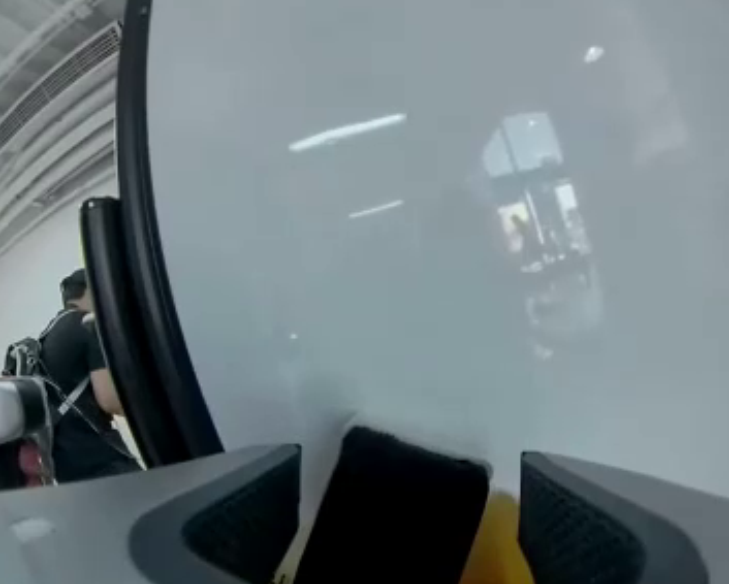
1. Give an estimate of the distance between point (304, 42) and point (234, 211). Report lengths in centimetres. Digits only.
8.2
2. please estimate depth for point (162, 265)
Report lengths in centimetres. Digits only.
12.6
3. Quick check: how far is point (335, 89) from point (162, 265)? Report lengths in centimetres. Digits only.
10.4
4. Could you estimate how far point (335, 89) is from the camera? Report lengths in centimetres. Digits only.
11.8
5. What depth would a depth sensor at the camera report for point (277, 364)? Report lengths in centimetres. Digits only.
12.1
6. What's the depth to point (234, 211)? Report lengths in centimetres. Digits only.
12.2
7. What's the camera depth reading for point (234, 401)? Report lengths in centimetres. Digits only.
12.3
